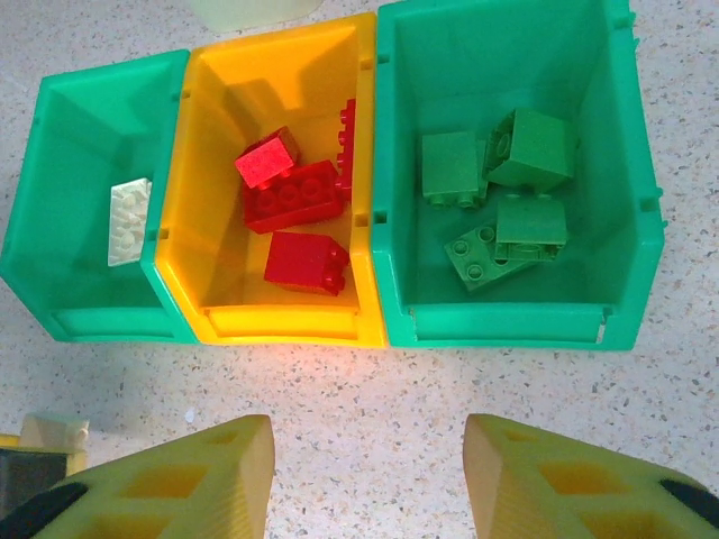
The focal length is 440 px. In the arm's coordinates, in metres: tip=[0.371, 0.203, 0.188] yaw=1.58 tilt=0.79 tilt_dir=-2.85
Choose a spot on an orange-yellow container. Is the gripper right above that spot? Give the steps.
Orange-yellow container: pixel (225, 101)
Spot straight below the gripper: (447, 417)
Error right in the picture ≈ -0.125 m
Error up in the picture ≈ 0.197 m
Picture right, in the arm's axes = (cos(yaw), sin(yaw)) = (cos(1.58), sin(1.58)) = (-0.009, 1.000)
Picture up, in the arm's axes = (-sin(yaw), cos(yaw)) = (-1.000, -0.009)
Move = error right * picture right + error up * picture up = -0.125 * (-0.009, 1.000) + 0.197 * (-1.000, -0.009) = (-0.196, -0.127) m
Goal = tip + move = (0.371, 0.203) + (-0.196, -0.127) = (0.175, 0.076) m
Length of the move = sqrt((-0.196)^2 + (-0.127)^2) = 0.234 m
Lined up (within 0.02 m)? 0.234 >= 0.02, so no
